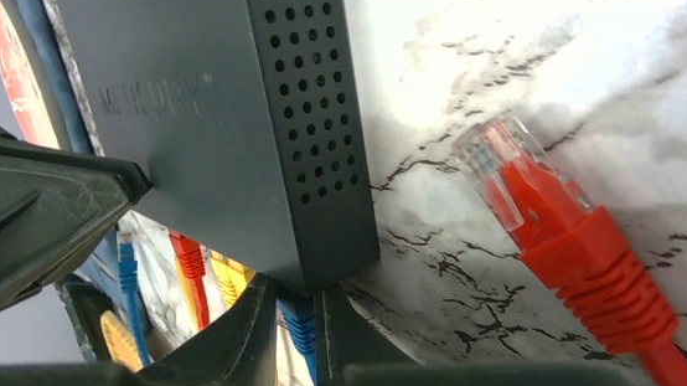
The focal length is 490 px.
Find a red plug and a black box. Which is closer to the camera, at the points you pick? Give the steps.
Red plug: pixel (576, 248), depth ≈ 7.4 cm
Black box: pixel (206, 25), depth ≈ 11.4 cm
Compare the depths: 7.4 < 11.4
Answer: red plug
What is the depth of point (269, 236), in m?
0.13
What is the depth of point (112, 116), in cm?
20.0
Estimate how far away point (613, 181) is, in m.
0.08
